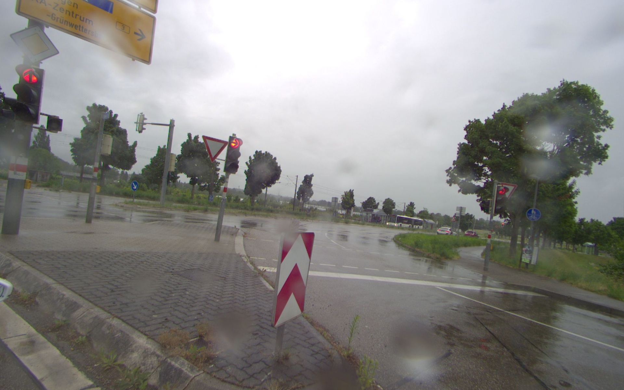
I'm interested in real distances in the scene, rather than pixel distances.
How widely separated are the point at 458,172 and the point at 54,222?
2031 cm

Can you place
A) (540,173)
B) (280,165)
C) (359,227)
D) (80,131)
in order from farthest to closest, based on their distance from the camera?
(280,165)
(80,131)
(359,227)
(540,173)

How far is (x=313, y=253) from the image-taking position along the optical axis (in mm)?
11088

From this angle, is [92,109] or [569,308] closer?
[569,308]

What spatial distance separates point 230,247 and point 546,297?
9832 millimetres

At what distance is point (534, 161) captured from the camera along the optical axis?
1634cm

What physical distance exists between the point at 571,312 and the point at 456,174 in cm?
1378

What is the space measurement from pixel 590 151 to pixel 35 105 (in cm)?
2255

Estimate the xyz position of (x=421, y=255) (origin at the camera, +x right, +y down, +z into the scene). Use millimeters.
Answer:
(5606, 2604, 16687)

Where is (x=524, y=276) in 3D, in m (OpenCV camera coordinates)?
(8.58, 2.83, 13.04)

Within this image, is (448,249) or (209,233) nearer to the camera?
(209,233)

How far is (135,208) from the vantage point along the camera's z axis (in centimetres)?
1871

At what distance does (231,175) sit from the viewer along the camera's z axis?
33.2 ft

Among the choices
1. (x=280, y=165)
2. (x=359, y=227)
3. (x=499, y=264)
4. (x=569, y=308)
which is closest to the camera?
(x=569, y=308)

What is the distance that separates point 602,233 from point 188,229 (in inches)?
3985

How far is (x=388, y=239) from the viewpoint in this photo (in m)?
24.0

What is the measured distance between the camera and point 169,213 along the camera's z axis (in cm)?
2050

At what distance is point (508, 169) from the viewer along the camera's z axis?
53.9ft

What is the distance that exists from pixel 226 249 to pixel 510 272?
12062 mm

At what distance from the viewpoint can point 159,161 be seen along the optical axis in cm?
5572

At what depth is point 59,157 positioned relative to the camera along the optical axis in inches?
286

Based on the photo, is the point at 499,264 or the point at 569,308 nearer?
the point at 569,308

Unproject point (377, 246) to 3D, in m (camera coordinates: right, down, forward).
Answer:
(3.54, 2.26, 17.81)
